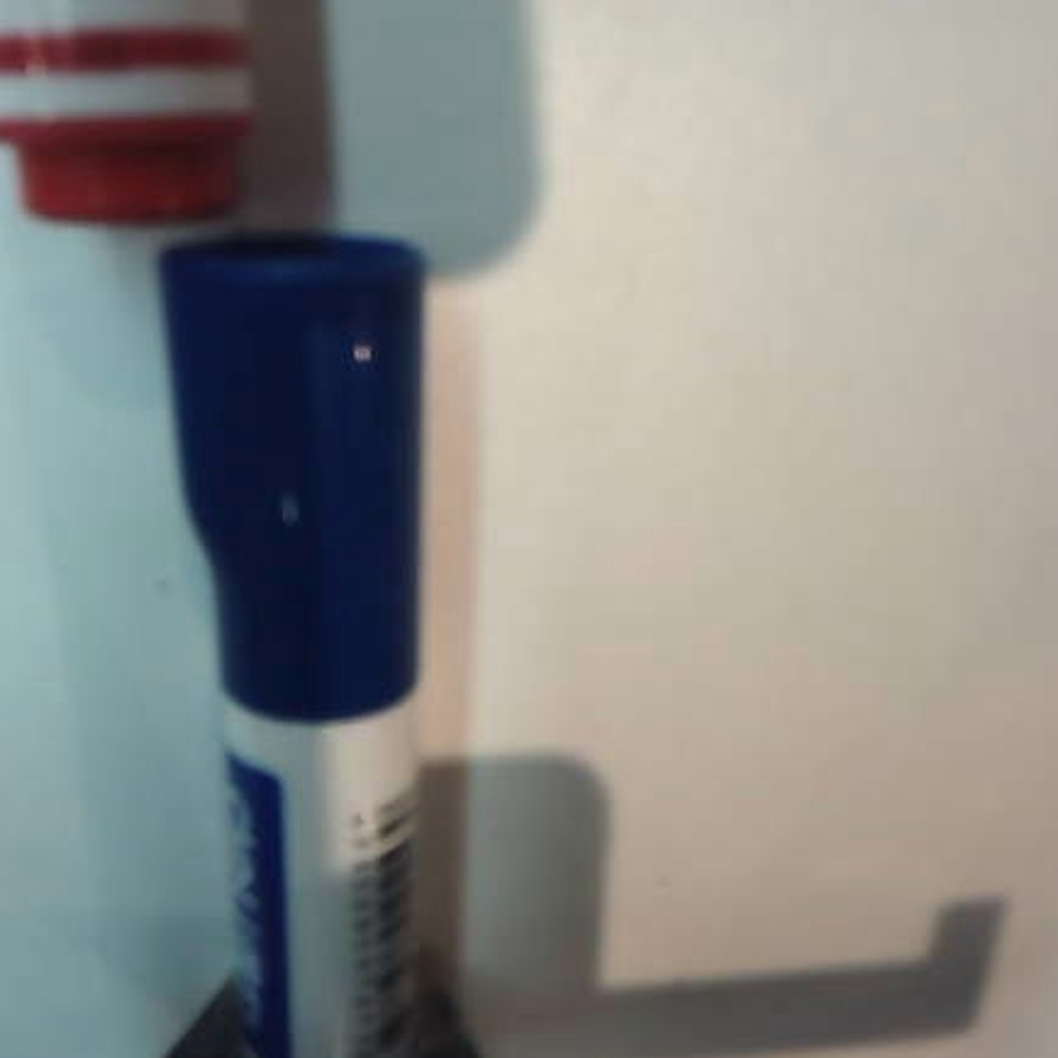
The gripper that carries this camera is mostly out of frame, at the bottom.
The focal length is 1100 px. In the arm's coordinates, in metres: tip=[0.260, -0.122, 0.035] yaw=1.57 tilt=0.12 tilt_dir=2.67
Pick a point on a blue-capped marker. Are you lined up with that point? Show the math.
Blue-capped marker: at (298, 515)
Spot straight below the gripper: (331, 1031)
Offset right in the picture: about -0.001 m
Offset up in the picture: about 0.049 m
Picture right, in the arm's axes = (cos(yaw), sin(yaw)) = (cos(1.57), sin(1.57)) = (0.001, 1.000)
Picture up, in the arm's axes = (-sin(yaw), cos(yaw)) = (-1.000, 0.001)
Move = offset right * picture right + offset up * picture up = -0.001 * (0.001, 1.000) + 0.049 * (-1.000, 0.001) = (-0.049, -0.001) m
Goal = tip + move = (0.260, -0.122) + (-0.049, -0.001) = (0.211, -0.123) m
Distance to move = sqrt((-0.049)^2 + (-0.001)^2) = 0.049 m
Lined up (within 0.02 m)? 0.049 >= 0.02, so no
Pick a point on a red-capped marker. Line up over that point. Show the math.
Red-capped marker: at (115, 123)
Spot straight below the gripper: (331, 1031)
Offset right in the picture: about -0.010 m
Offset up in the picture: about 0.071 m
Picture right, in the arm's axes = (cos(yaw), sin(yaw)) = (cos(1.57), sin(1.57)) = (0.001, 1.000)
Picture up, in the arm's axes = (-sin(yaw), cos(yaw)) = (-1.000, 0.001)
Move = offset right * picture right + offset up * picture up = -0.010 * (0.001, 1.000) + 0.071 * (-1.000, 0.001) = (-0.071, -0.010) m
Goal = tip + move = (0.260, -0.122) + (-0.071, -0.010) = (0.189, -0.132) m
Distance to move = sqrt((-0.071)^2 + (-0.010)^2) = 0.072 m
Lined up before the move (within 0.02 m)? 0.072 >= 0.02, so no
